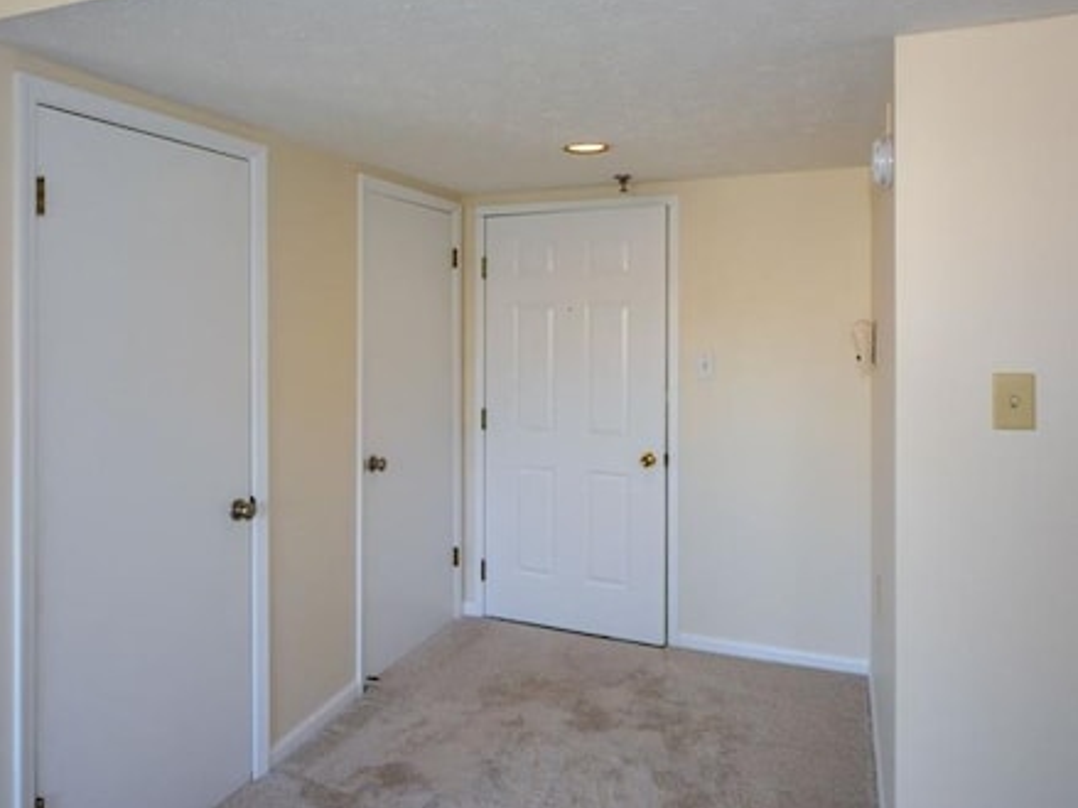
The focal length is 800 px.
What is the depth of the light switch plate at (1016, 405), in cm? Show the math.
Edges: (1014, 372), (1014, 431)
Real size ≈ 11.6 cm
Apparent size = 431 - 372 = 59 px
Distance = focal length × real size / apparent size = 800 × 11.6 / 59 = 157.3 cm
